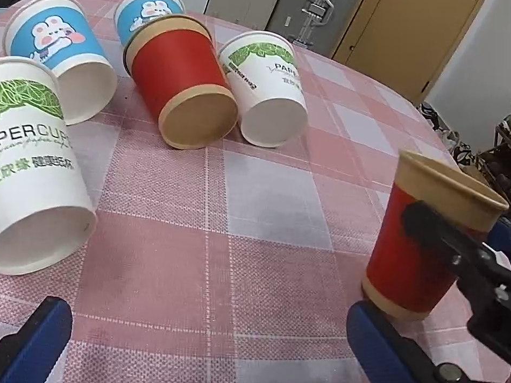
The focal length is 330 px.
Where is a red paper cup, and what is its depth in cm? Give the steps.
Position in the image: (170, 59)
Edges: (144, 101), (219, 63)
Size in the image = sqrt((219 - 144)^2 + (101 - 63)^2) = 84 px
Actual size ≈ 5.7 cm
Depth = focal length * actual size / size in the image = 330 * 5.7 / 84 = 22.4 cm
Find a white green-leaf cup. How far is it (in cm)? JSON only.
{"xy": [0, 125], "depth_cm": 11.3}
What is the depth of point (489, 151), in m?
1.414
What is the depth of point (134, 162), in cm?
20.9
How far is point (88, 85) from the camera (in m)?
0.196
